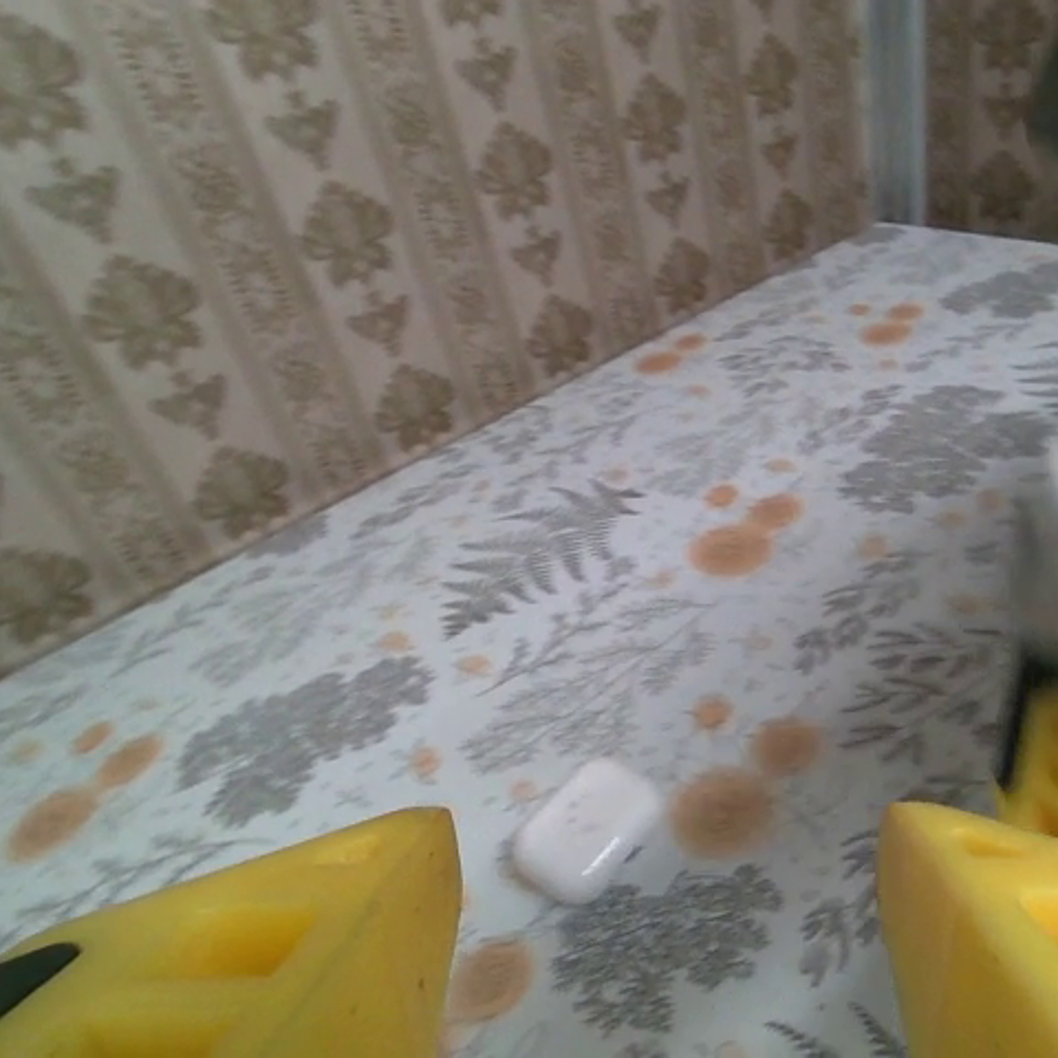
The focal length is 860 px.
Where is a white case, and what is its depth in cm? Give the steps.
Pixel: (589, 829)
Endpoints: (537, 887), (634, 773)
Size in the image = √((634 - 537)² + (887 - 773)²) = 150 px
Actual size ≈ 5.6 cm
Distance from the camera = focal length × actual size / size in the image = 860 × 5.6 / 150 = 32.1 cm
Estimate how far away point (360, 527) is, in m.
0.58
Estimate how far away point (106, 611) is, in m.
0.58
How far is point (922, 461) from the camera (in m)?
0.52
